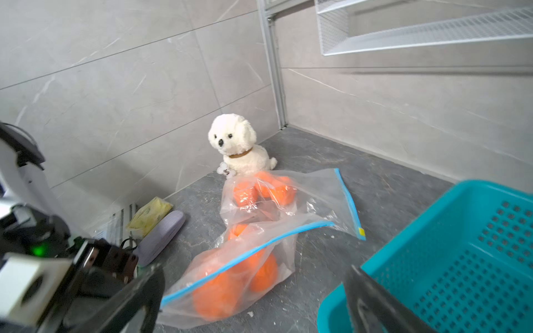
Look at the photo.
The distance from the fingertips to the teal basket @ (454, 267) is 15.9 inches.
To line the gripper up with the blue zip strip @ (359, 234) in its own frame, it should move 8.3 inches to the right and 8.0 inches down.
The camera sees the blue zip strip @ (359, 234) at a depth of 15.3 inches.
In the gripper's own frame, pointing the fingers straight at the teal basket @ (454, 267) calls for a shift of 12.8 inches to the right and 7.4 inches down.
